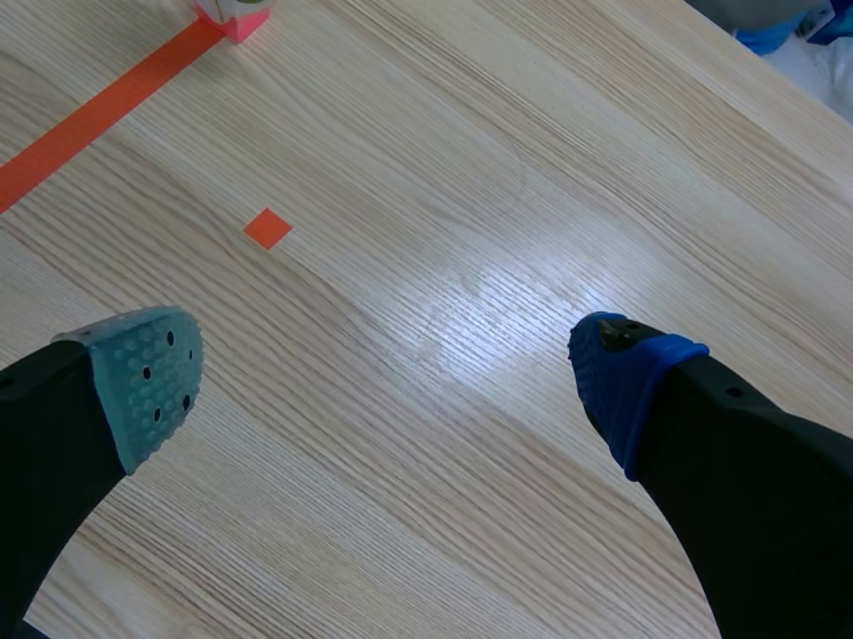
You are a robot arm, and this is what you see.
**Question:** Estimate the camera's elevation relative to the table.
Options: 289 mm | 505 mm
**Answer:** 289 mm

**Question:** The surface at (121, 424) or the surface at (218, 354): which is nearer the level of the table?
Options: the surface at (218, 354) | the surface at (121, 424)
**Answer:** the surface at (218, 354)

